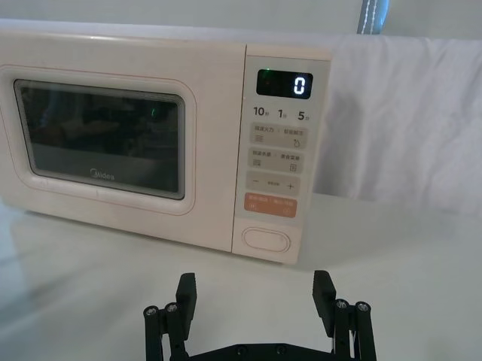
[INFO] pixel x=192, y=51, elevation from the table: 241 mm
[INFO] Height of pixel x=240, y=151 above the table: 146 mm
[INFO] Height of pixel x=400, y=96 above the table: 192 mm
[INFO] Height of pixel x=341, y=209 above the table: 0 mm
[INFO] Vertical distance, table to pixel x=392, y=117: 151 mm
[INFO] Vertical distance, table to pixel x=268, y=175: 124 mm
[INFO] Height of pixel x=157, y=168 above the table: 108 mm
